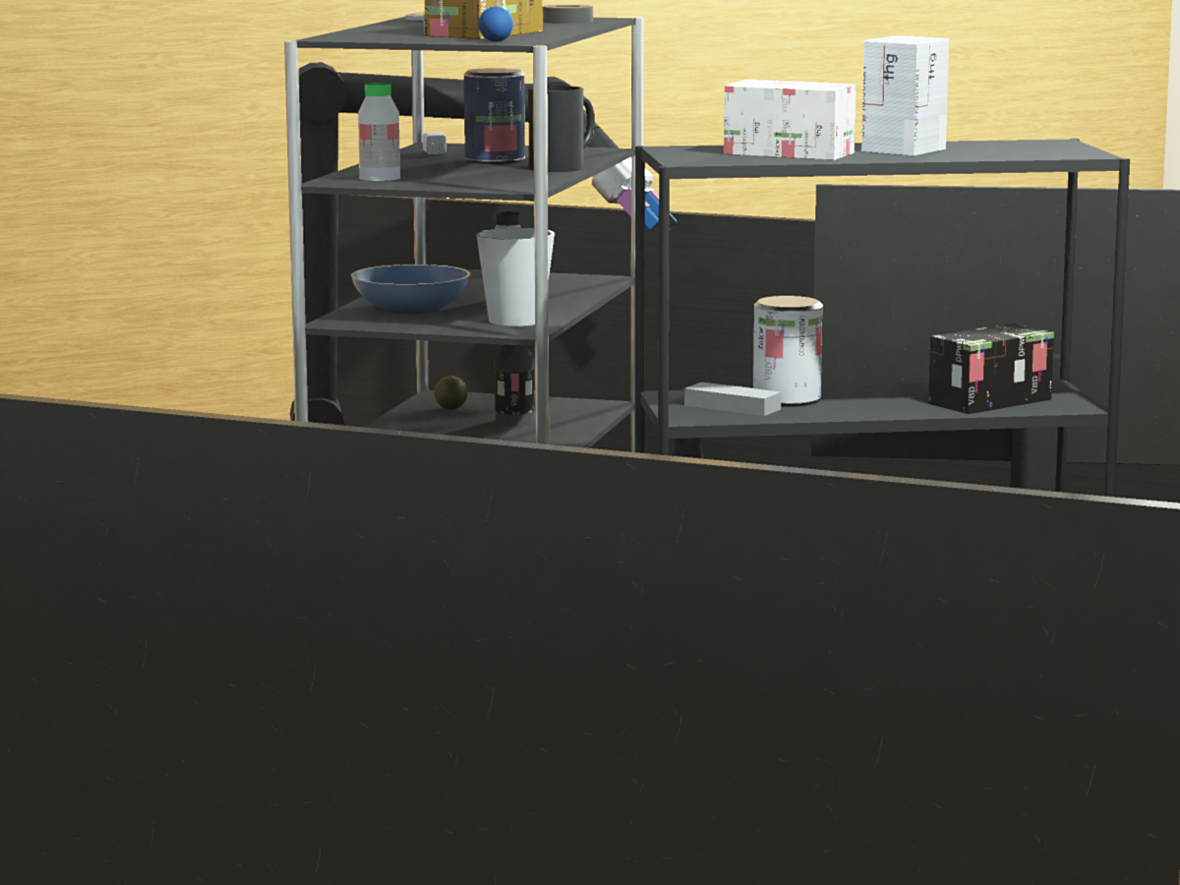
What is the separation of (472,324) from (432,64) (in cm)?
285.7

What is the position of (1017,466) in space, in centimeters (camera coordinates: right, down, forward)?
(51.6, 2.9, 317.8)

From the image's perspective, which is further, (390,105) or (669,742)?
(390,105)

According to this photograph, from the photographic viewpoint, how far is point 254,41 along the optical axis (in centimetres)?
563.4

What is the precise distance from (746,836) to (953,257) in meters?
0.833

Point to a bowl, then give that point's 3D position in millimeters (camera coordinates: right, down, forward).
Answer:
[410,286], at (-210, -182, 3080)

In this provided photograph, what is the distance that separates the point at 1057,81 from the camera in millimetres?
6538

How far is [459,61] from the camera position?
584.5cm

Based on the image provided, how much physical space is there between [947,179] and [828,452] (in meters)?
3.348

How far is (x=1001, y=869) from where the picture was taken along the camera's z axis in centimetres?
257.8

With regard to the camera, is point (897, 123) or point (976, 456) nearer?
point (897, 123)

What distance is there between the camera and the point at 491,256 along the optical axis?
3.030m

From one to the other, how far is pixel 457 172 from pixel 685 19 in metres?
3.041

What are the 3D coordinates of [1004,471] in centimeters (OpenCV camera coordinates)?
(58.2, 4.1, 369.2)

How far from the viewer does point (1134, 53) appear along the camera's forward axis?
6.619 metres

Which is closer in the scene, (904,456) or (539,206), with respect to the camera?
(539,206)

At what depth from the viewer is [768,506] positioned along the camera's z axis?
2589 millimetres

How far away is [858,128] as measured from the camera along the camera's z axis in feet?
20.738
